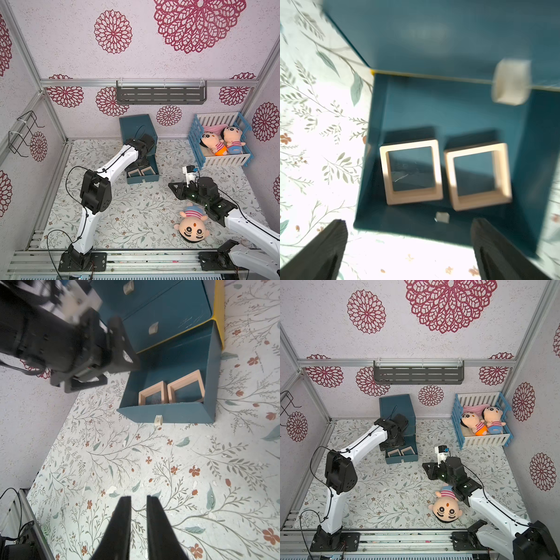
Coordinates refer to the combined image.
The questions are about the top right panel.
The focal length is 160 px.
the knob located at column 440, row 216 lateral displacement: Right: 3.3 centimeters.
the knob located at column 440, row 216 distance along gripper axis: 6.2 centimeters.
